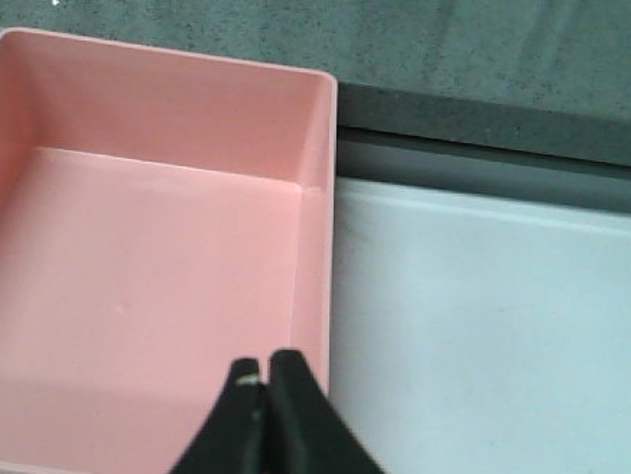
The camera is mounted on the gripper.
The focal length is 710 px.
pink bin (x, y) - (318,247)
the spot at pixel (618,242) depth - 59.1cm
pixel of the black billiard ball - not in this picture
